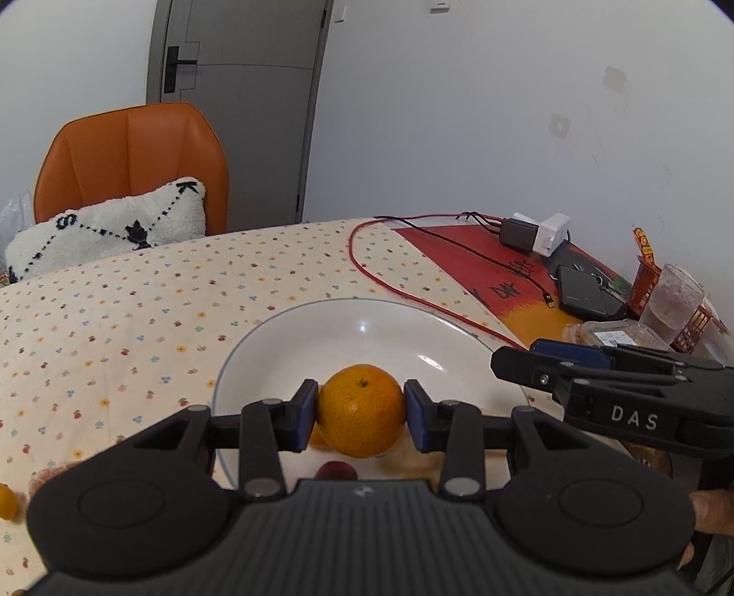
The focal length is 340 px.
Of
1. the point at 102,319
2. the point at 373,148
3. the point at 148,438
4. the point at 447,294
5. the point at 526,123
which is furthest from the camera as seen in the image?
the point at 373,148

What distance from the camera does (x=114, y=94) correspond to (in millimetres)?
1007

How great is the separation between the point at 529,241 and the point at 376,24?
1214 millimetres

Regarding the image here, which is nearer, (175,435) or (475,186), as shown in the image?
(175,435)

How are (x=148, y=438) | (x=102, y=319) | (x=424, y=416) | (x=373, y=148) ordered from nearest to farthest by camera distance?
1. (x=148, y=438)
2. (x=424, y=416)
3. (x=102, y=319)
4. (x=373, y=148)

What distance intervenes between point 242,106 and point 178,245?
142.0 centimetres

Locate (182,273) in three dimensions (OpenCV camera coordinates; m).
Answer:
(-0.197, -0.036, 0.336)

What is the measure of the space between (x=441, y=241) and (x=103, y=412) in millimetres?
473

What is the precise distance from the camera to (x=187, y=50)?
107.2cm

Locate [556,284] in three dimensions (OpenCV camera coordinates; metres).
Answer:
(0.304, -0.034, 0.475)

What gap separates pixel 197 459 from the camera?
7.1 cm

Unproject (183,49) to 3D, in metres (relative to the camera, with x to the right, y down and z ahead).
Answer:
(-0.816, -1.171, 1.060)

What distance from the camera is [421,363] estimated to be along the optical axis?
265 mm

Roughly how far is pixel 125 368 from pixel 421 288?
1.022 feet

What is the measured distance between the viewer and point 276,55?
1.32 metres

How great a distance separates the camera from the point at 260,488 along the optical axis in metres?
0.06

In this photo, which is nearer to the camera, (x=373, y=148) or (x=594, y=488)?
(x=594, y=488)

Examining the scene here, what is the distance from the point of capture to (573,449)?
7.1 centimetres

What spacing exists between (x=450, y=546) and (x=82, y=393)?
10.68 inches

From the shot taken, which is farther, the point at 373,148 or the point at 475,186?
the point at 373,148

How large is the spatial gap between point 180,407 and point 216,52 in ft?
5.48

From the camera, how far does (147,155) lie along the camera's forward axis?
0.62 m

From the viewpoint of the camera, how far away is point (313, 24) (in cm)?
129.1
